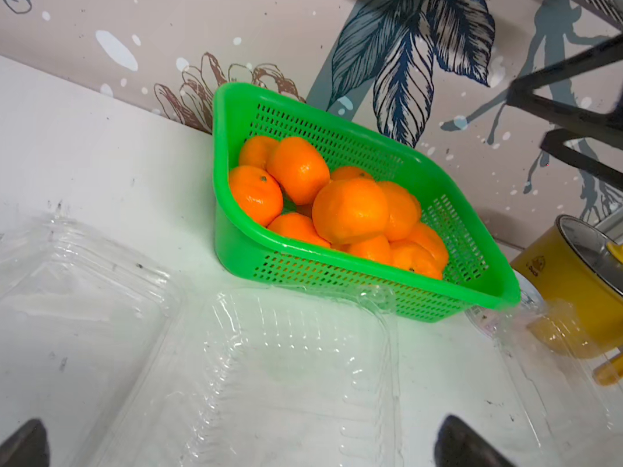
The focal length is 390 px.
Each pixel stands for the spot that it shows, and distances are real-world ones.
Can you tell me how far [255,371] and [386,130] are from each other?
44.8 centimetres

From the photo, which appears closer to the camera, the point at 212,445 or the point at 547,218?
the point at 212,445

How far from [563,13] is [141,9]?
1.879ft

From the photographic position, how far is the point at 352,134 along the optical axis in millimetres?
577

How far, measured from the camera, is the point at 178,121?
57.7 cm

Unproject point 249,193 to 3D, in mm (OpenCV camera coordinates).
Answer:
(-69, -41, 420)

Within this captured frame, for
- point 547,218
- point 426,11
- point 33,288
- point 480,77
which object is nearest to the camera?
point 33,288

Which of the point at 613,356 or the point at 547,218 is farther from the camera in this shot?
the point at 547,218

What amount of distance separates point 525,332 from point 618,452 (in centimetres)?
14.7

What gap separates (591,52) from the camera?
10.26 inches

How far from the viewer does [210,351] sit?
1.123ft

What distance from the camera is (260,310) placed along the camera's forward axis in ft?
1.32

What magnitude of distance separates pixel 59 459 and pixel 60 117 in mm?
354

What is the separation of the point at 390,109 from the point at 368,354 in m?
0.37

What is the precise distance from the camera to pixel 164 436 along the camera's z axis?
27.9cm

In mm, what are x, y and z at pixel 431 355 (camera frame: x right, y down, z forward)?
(134, 133, 503)

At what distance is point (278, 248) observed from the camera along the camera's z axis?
0.34 m

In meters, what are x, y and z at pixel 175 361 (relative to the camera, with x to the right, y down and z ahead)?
(-0.115, 0.101, 0.319)

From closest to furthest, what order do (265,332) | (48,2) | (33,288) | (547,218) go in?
(33,288) → (265,332) → (48,2) → (547,218)

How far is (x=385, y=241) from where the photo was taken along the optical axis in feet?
1.53

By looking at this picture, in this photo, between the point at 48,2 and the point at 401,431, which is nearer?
the point at 401,431

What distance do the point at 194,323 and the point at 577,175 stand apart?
2.446ft

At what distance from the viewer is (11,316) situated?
0.27 metres
